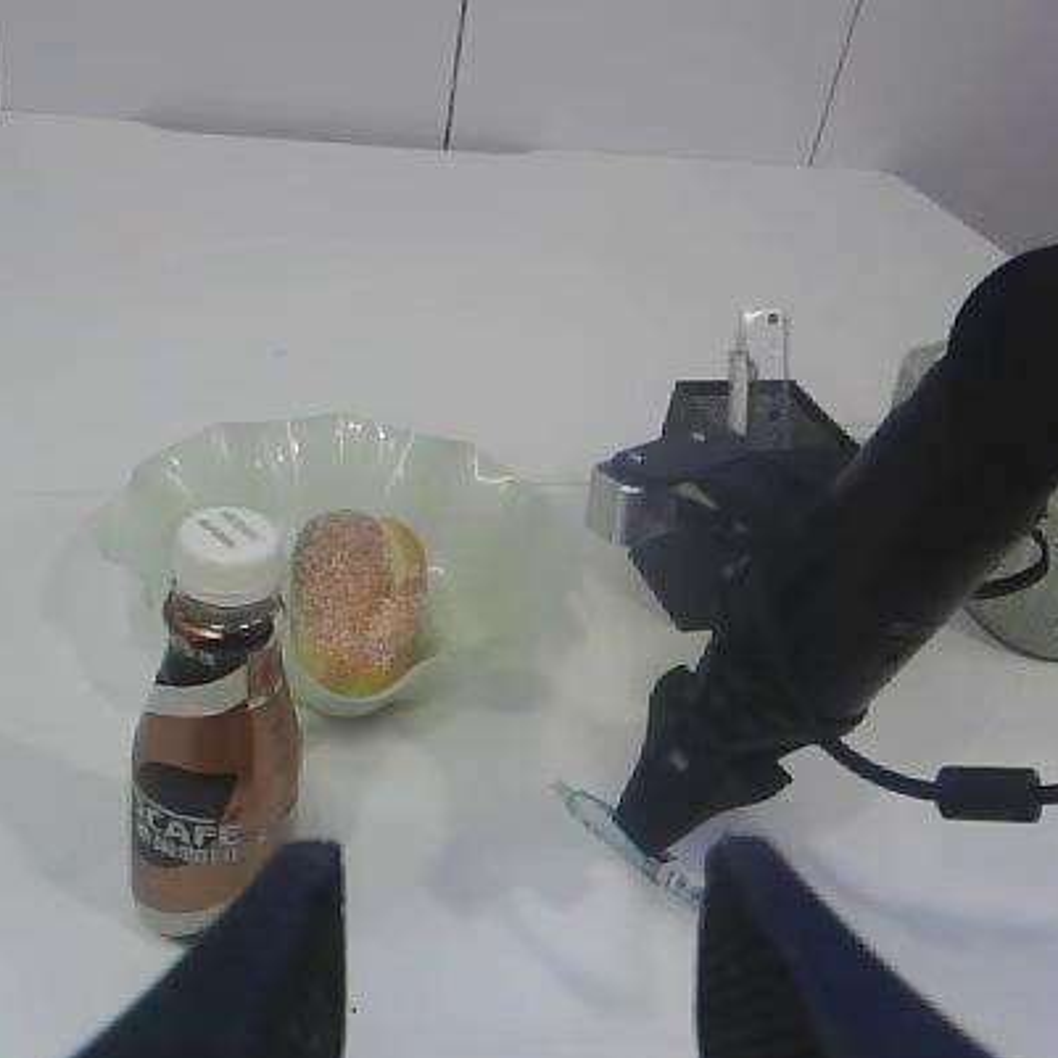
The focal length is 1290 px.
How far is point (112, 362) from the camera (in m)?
0.81
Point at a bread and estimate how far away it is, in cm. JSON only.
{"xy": [360, 568], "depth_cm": 56.9}
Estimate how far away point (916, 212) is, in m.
1.32
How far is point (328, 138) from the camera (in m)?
1.22
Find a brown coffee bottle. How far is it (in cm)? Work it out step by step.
Pixel: (215, 792)
Edges: (141, 721), (296, 721)
Span in pixels = 296 − 141 = 155 px
True span ≈ 5.0 cm
Distance = focal length × true span ÷ span in pixels = 1290 × 5.0 ÷ 155 = 41.6 cm
